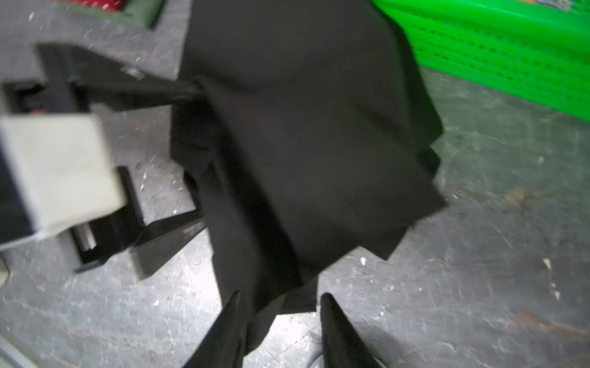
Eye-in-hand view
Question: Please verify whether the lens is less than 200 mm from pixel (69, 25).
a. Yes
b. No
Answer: b

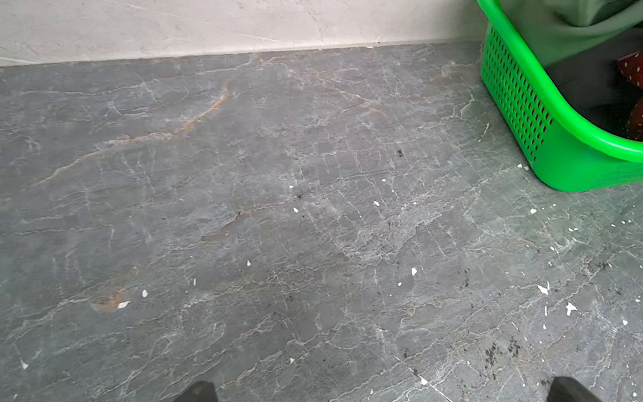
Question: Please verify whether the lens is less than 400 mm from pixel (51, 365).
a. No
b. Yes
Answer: b

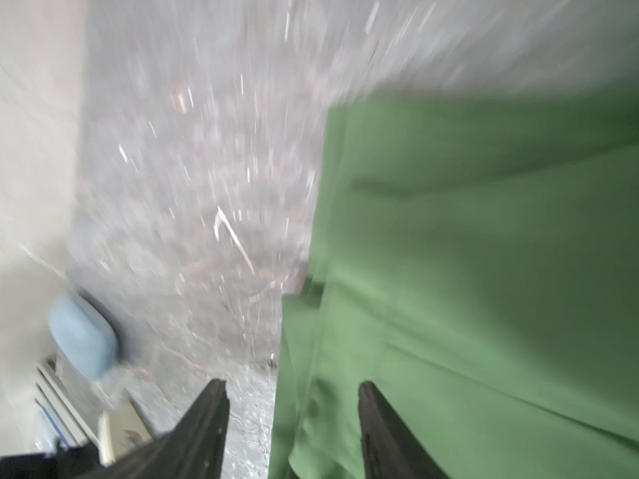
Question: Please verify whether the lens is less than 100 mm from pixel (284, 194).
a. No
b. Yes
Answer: a

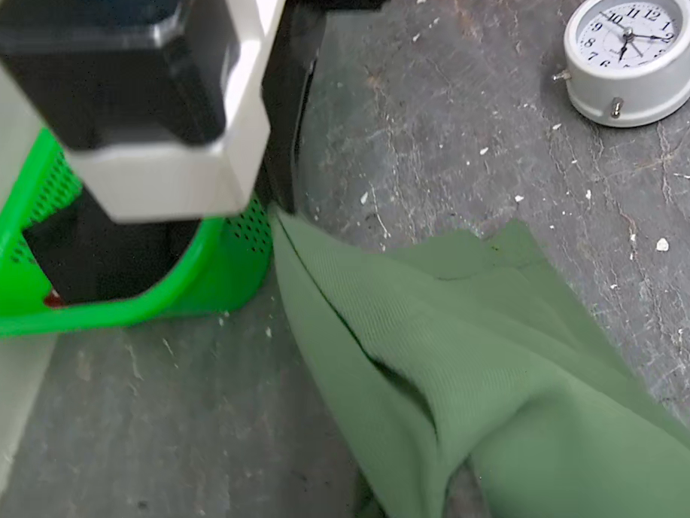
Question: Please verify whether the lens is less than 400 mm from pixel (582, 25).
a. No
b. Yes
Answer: b

